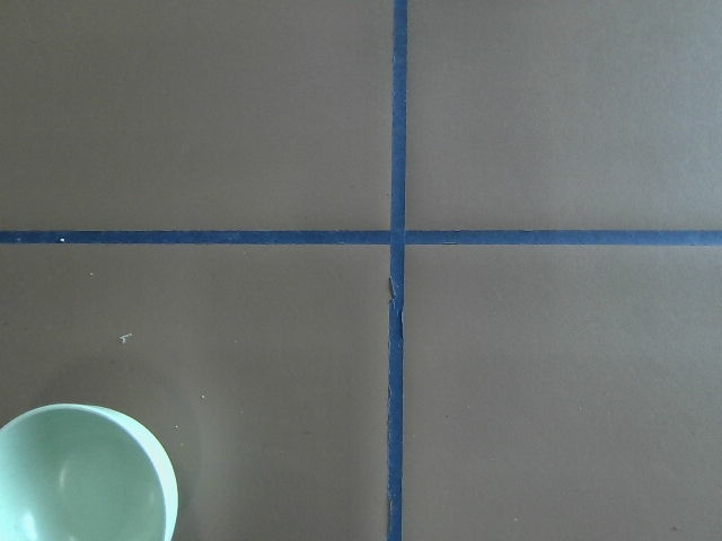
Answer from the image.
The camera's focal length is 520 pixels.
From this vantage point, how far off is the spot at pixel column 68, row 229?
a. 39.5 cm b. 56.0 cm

a

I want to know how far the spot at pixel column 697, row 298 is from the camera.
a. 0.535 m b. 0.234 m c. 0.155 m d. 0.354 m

d

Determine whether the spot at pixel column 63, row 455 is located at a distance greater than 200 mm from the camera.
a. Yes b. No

a

